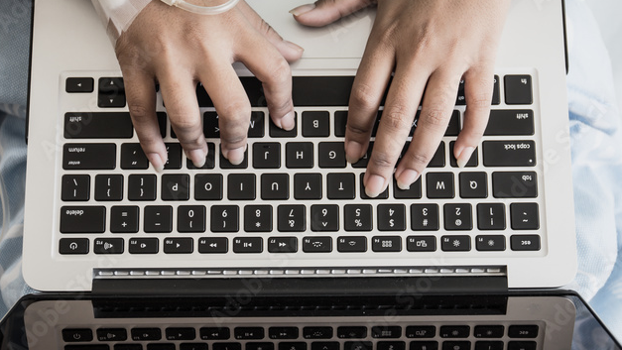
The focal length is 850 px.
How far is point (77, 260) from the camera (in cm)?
47.5
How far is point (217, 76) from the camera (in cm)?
47.2
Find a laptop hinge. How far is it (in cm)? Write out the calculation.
Position in the image: (301, 281)
Opposite edges: (92, 284), (506, 281)
Size in pixels = √((506 − 92)² + (284 − 281)²) = 414 px
Physical size ≈ 23.2 cm
Depth = focal length × physical size ÷ size in pixels = 850 × 23.2 ÷ 414 = 47.6 cm
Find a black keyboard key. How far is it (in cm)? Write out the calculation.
Position in the image: (98, 125)
Opposite edges: (64, 125), (133, 125)
Size in pixels = 133 − 64 = 69 px
Physical size ≈ 3.9 cm
Depth = focal length × physical size ÷ size in pixels = 850 × 3.9 ÷ 69 = 48.0 cm
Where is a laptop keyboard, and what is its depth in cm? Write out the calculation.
Position in the image: (290, 180)
Opposite edges: (60, 176), (536, 188)
Size in pixels = √((536 − 60)² + (188 − 176)²) = 476 px
Physical size ≈ 27.1 cm
Depth = focal length × physical size ÷ size in pixels = 850 × 27.1 ÷ 476 = 48.4 cm
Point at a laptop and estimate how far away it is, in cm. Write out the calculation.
Position in the image: (296, 242)
Opposite edges: (28, 248), (569, 236)
Size in pixels = √((569 − 28)² + (248 − 236)²) = 541 px
Physical size ≈ 30.4 cm
Depth = focal length × physical size ÷ size in pixels = 850 × 30.4 ÷ 541 = 47.8 cm
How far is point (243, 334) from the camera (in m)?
0.455
